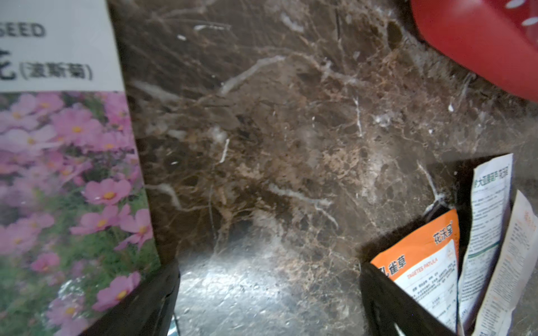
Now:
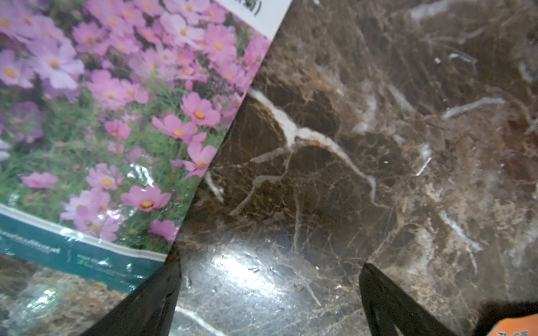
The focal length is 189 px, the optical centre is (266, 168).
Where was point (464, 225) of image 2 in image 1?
[302, 188]
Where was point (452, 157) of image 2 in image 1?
[254, 129]
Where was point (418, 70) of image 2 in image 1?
[163, 54]
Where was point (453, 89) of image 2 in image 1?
[218, 62]
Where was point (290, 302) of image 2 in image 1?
out of view
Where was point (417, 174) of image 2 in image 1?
[221, 161]
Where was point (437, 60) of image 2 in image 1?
[182, 38]
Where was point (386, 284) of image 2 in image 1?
on the gripper
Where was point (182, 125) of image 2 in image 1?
moved
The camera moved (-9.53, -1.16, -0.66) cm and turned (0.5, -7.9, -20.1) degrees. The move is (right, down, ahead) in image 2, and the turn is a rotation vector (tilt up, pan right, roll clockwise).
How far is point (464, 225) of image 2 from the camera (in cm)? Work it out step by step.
Same point in image 1: (302, 188)
Lens distortion: small
Without the rotation = (302, 188) rotated by (-0.5, 7.9, 20.1) degrees = (320, 207)
Disparity in x = 320 − 464 = -144 px
Pixels from centre = 320 − 266 = 54 px
Depth = (focal length × move right − pixels from centre × move ahead) / disparity = (189 × (-9.53) − 54 × (-0.66)) / (-144) = (-1801.17 − (-35.64)) / (-144) = -1765.53 / (-144) = 12.3 cm
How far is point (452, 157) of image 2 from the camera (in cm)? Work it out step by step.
Same point in image 1: (254, 129)
Lens distortion: small
Without the rotation = (254, 129) rotated by (-0.5, 7.9, 20.1) degrees = (293, 133)
Disparity in x = 293 − 452 = -159 px
Pixels from centre = 293 − 266 = 27 px
Depth = (focal length × move right − pixels from centre × move ahead) / disparity = (189 × (-9.53) − 27 × (-0.66)) / (-159) = (-1801.17 − (-17.82)) / (-159) = -1783.35 / (-159) = 11.2 cm
